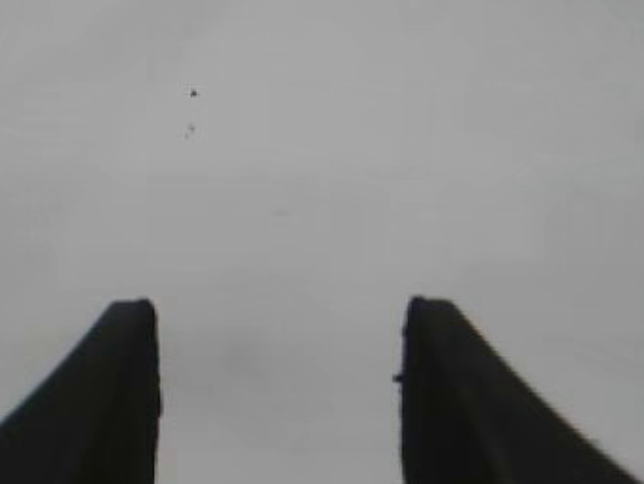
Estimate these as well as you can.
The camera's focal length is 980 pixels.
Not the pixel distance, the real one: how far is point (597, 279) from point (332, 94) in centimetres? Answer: 14.0 cm
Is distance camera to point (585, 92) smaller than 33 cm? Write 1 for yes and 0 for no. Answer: 0
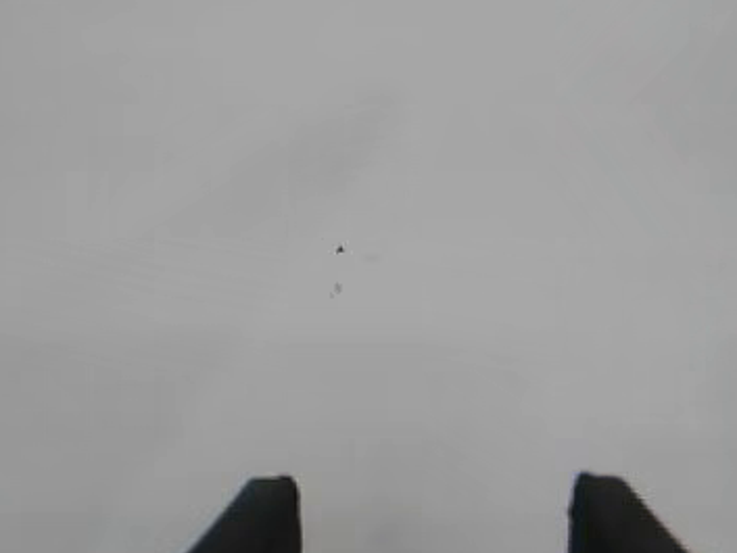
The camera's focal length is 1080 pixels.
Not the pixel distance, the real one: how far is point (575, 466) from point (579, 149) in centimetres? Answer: 15.8 cm
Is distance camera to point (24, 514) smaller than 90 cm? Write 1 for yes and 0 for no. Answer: 1
